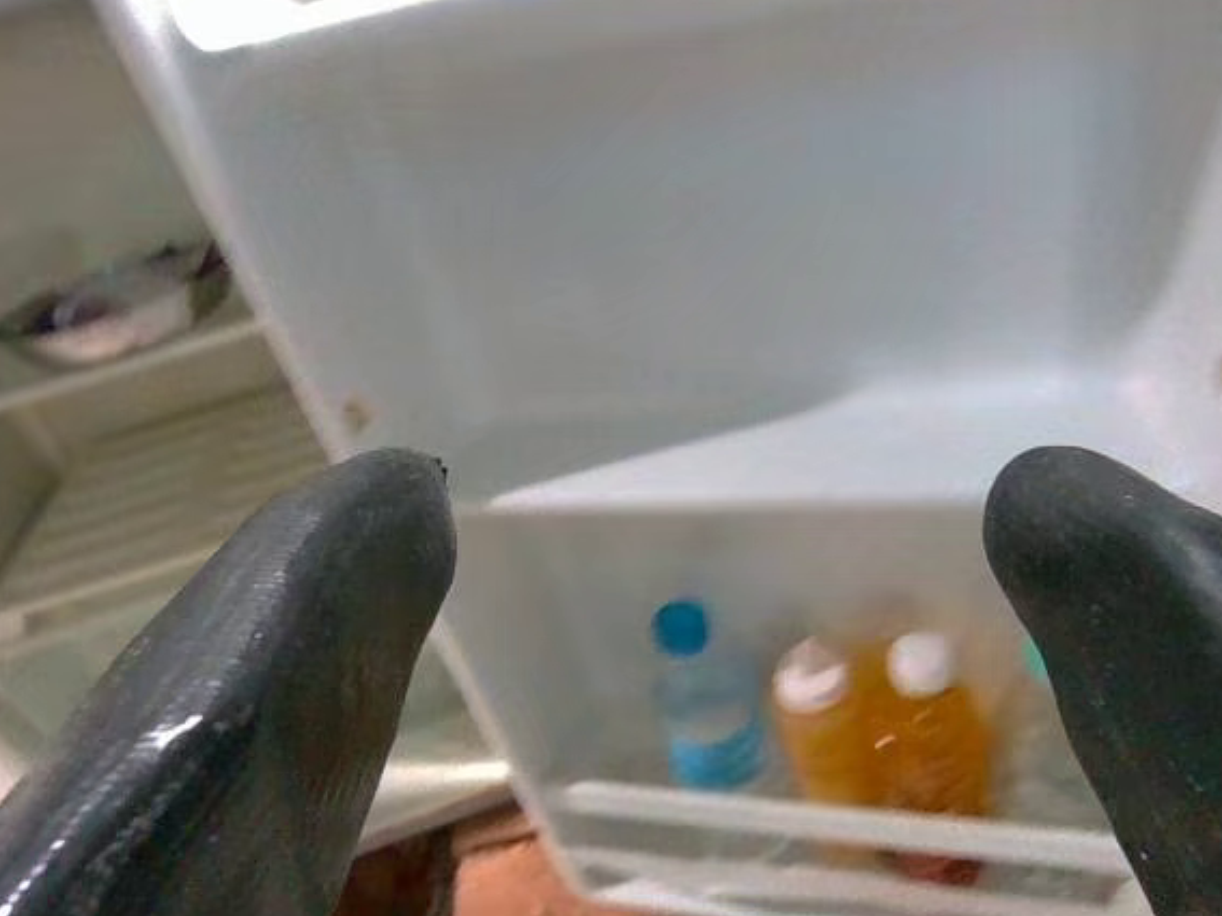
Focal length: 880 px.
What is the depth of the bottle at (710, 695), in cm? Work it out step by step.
Actual size ~ 6.1 cm
Endpoints: (657, 705), (757, 687)
Size in pixels = sqrt((757 - 657)**2 + (705 - 687)**2) = 102 px
Distance from the camera = focal length * actual size / size in pixels = 880 * 6.1 / 102 = 52.6 cm
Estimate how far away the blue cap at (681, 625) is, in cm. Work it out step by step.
Actual size ~ 3.2 cm
Endpoints: (681, 600), (681, 656)
Size in pixels = 656 - 600 = 56 px
Distance from the camera = focal length * actual size / size in pixels = 880 * 3.2 / 56 = 50.3 cm
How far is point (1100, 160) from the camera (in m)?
0.316
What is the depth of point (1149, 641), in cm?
7.5
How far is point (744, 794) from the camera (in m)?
0.526
